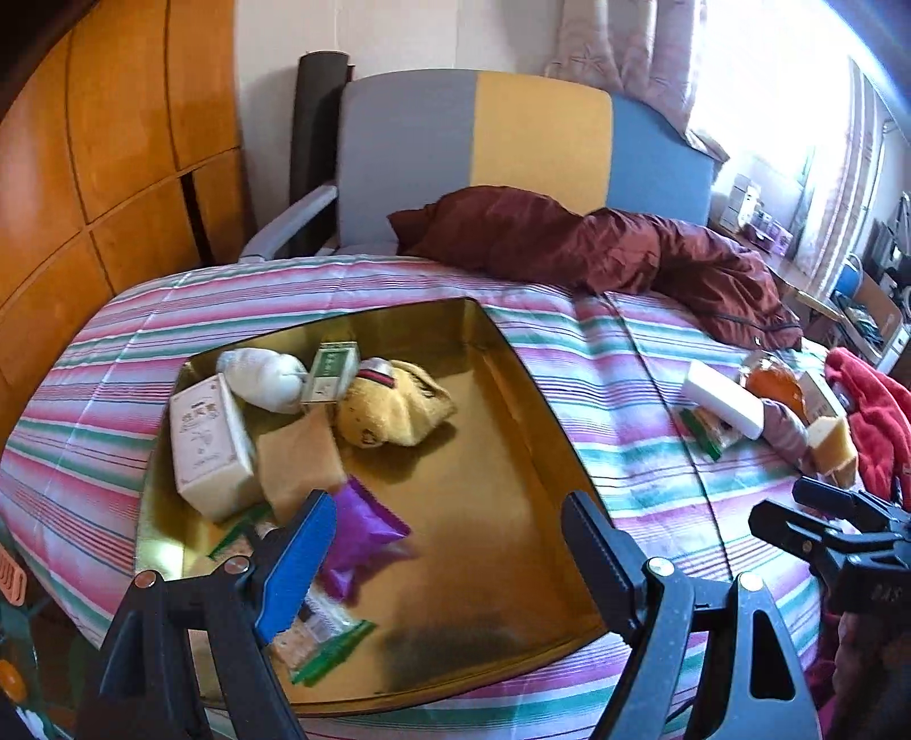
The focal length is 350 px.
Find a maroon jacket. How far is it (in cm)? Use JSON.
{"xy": [626, 244], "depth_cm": 35.4}
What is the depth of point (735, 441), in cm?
24.9
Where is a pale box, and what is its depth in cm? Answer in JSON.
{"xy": [210, 444], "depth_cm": 19.1}
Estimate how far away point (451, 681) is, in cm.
14.8
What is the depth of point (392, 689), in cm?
14.4
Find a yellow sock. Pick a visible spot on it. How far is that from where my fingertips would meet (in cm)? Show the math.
Where the fingertips would meet: pixel (447, 487), depth ≈ 13.1 cm
Yellow sock: pixel (398, 410), depth ≈ 22.4 cm
Ahead = object depth − fingertip depth = 22.4 − 13.1 = 9.3 cm
Right of the fingertips ≈ -3.2 cm
Down from the fingertips ≈ -2.5 cm
Distance = √(ahead² + right² + down²) = √(9.3² + (-3.2)² + (-2.5)²) = 10.1 cm
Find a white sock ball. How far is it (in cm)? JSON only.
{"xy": [264, 378], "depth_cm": 23.7}
